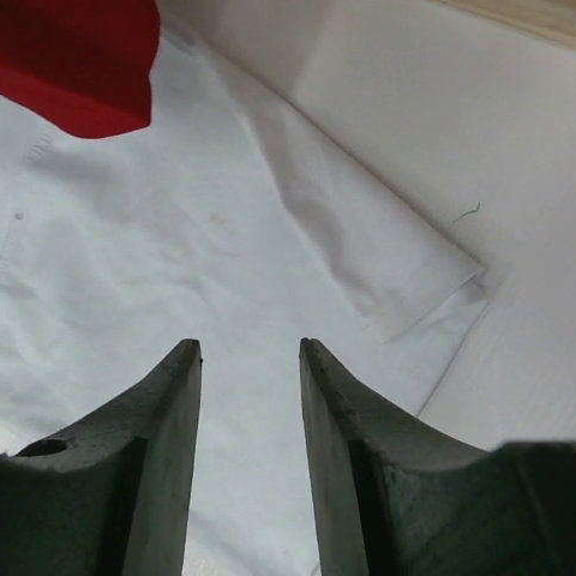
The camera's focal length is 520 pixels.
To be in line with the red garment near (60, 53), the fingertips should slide 7 cm to the left.
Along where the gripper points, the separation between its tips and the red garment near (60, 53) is 10 cm.
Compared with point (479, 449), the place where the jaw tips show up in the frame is higher.
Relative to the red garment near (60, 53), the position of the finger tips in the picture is lower.
